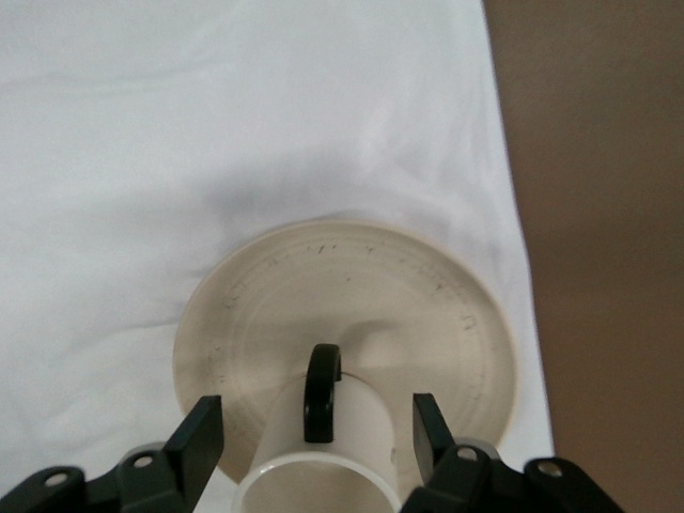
camera-to-plate near [353, 279] distance - 268 mm
the mug near [363, 426] distance to camera - 245 mm
estimated 3D distance, the plate near [353, 279] to the mug near [363, 426] - 90 mm
